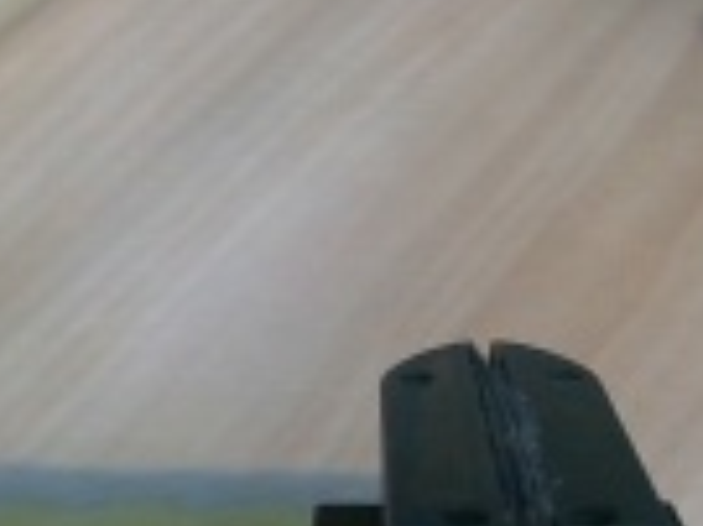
does point [684, 325] sit further than 14 centimeters away from the lens yes
Work out how far point [674, 278] is from the camera's viewpoint. approx. 21.2 centimeters
Is the separation between point [455, 502] and the camera under 16 centimeters? yes
Point [304, 387] is how far from the camera? approx. 19.1 centimeters
I'd like the distance from the camera to point [75, 257]. approx. 20.2 centimeters
Point [205, 309] is how far from point [75, 257]? approx. 2.5 centimeters
